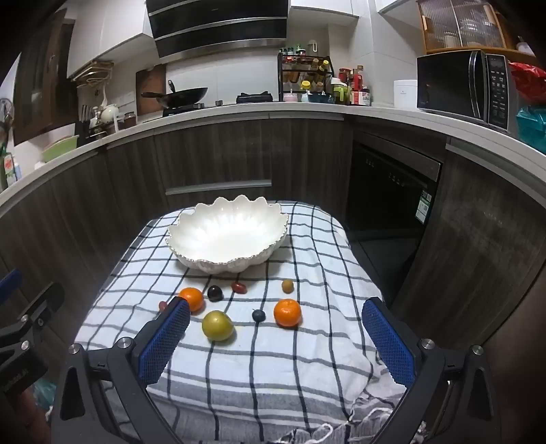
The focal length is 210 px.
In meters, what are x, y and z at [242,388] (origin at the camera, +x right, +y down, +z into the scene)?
(-0.044, 0.201, 0.220)

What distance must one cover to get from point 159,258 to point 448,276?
2.290 feet

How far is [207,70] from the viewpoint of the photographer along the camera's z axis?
3.510 feet

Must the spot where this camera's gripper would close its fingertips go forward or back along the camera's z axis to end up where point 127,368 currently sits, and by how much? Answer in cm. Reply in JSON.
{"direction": "back", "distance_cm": 8.2}

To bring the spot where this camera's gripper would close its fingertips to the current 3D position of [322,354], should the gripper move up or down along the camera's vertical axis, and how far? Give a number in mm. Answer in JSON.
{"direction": "down", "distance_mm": 126}

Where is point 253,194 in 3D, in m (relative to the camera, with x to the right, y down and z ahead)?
(-0.117, -0.209, 1.060)

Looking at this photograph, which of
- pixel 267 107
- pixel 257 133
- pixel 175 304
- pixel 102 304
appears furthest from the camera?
pixel 257 133

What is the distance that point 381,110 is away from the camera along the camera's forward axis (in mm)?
536

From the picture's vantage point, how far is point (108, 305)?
317 mm

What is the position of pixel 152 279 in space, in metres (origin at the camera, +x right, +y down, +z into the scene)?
(-0.270, 0.096, 0.395)

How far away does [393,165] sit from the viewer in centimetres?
58.7

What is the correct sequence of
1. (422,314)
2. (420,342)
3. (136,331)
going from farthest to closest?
(422,314)
(136,331)
(420,342)

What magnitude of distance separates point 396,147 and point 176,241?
0.682 meters

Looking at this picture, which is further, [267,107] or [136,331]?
[267,107]

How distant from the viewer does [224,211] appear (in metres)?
0.566

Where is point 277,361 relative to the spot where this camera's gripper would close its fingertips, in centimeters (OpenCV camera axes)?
(0.1, 13.9, 12.6)

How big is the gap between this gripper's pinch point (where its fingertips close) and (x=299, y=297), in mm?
242

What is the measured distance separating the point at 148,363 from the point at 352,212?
1.064 m

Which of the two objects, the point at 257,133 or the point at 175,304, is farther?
the point at 257,133

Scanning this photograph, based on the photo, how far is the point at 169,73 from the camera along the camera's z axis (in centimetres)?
103.5

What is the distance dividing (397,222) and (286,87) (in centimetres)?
112.1

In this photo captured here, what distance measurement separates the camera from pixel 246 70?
1.102 meters

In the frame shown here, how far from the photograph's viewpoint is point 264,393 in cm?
21.3

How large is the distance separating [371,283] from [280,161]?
775 mm

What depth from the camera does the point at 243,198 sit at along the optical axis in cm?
57.2

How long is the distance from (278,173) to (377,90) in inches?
27.63

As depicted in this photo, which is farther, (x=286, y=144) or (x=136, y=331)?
(x=286, y=144)
